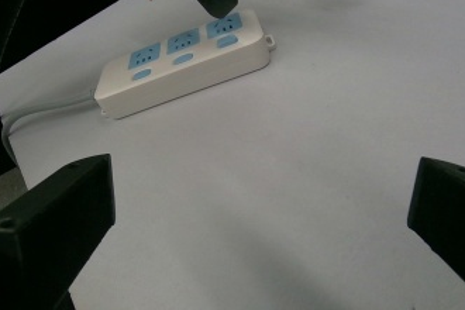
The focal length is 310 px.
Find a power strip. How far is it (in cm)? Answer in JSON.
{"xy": [220, 51], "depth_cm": 26.3}
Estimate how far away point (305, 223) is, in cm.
16.8
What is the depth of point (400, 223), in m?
0.15
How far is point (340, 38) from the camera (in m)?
0.27
